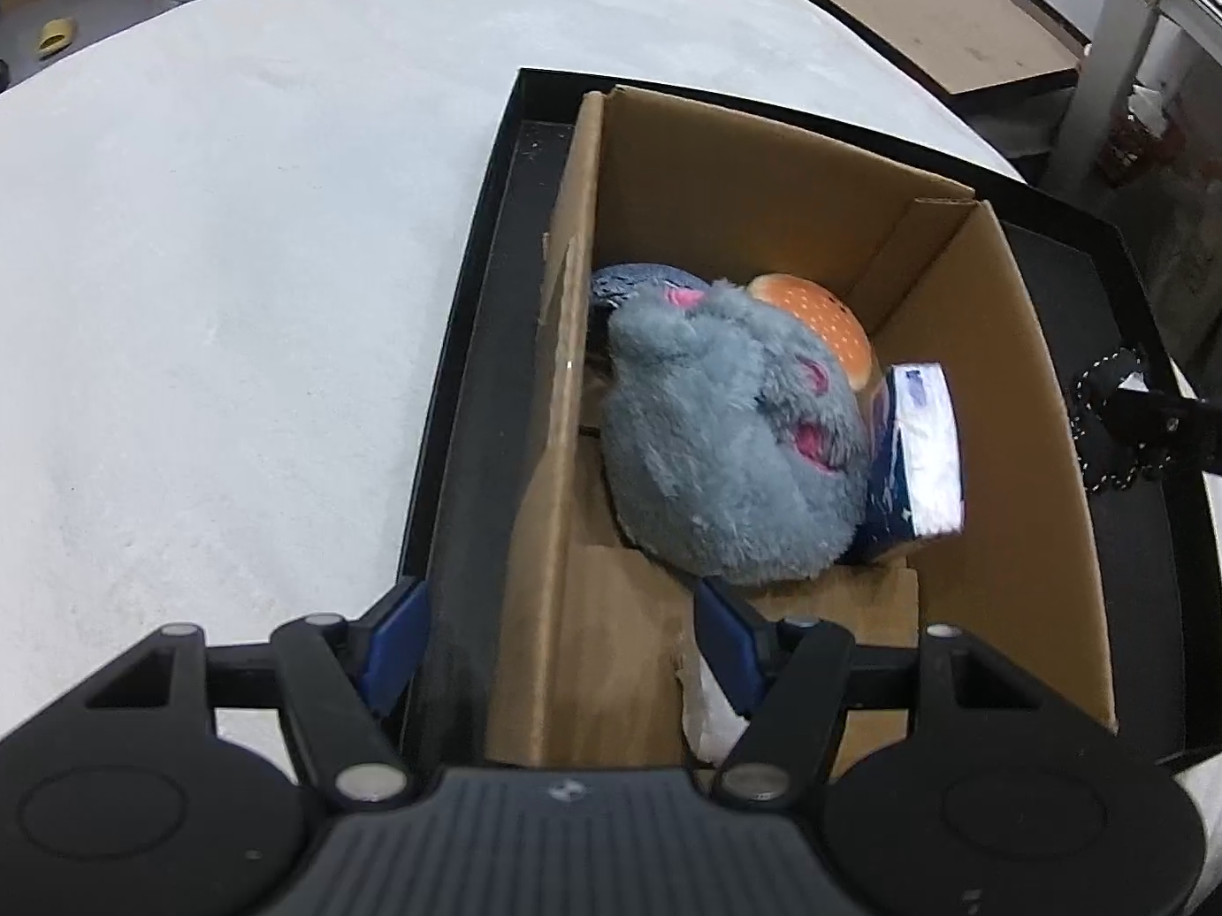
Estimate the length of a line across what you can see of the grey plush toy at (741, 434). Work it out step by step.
Physical size: about 7.8 cm
Endpoints: (602, 434), (866, 434)
Size in pixels = 866 - 602 = 264 px
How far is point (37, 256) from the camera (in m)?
0.267
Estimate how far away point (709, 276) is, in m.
0.242
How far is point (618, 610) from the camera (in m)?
0.194
